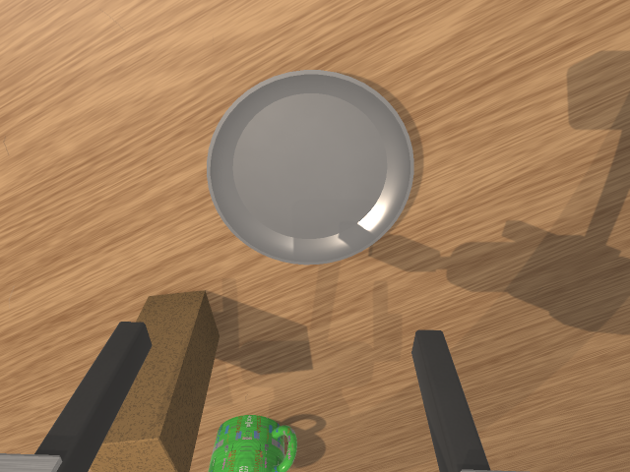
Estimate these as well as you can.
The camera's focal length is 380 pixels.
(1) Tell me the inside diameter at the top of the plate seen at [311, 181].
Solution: 147 mm
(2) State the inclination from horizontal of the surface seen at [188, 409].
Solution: 90°
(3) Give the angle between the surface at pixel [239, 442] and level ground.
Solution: 87°
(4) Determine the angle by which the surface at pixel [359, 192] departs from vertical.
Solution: 90°
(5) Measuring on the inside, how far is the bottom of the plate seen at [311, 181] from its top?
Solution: 14 mm
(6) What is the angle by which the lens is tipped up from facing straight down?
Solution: 31°
